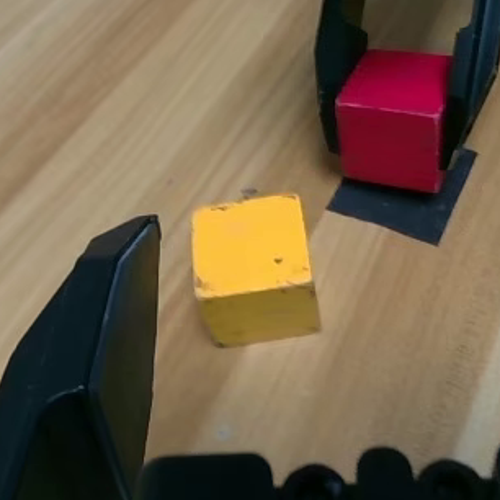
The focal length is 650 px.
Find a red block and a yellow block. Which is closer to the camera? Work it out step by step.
Red block: at (391, 98), depth ~ 24.4 cm
Yellow block: at (254, 281), depth ~ 21.8 cm
Depths: 21.8 < 24.4
Answer: yellow block
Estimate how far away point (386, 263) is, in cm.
25.6
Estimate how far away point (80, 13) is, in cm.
37.6
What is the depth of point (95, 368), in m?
0.08
